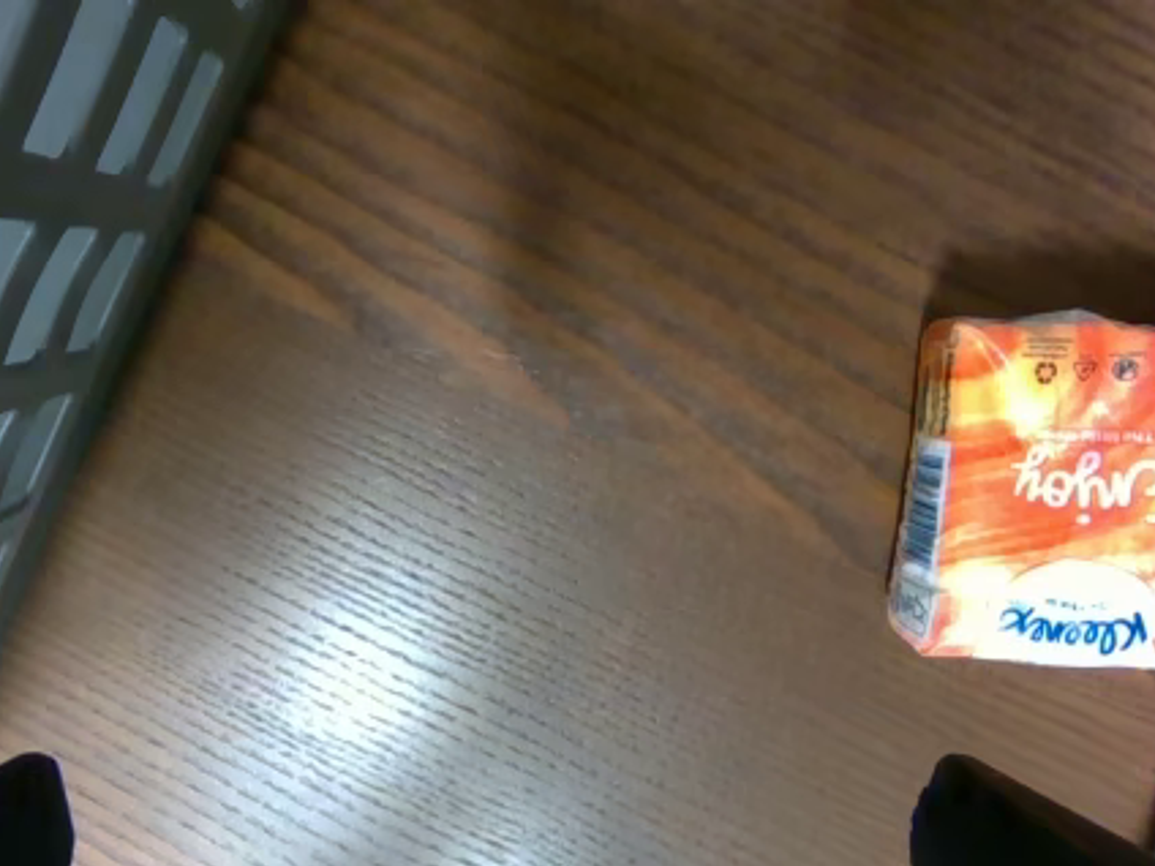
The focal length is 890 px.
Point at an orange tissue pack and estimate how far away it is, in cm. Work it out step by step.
Position in the image: (1066, 396)
Edge pixels: (1029, 663), (1076, 312)
Size in the image = √((1076 - 1029)² + (663 - 312)²) = 354 px
Actual size ≈ 7.5 cm
Depth = focal length · actual size / size in the image = 890 · 7.5 / 354 = 18.9 cm
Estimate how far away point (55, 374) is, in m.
0.168
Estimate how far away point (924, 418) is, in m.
0.199
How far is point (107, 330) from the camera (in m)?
0.183
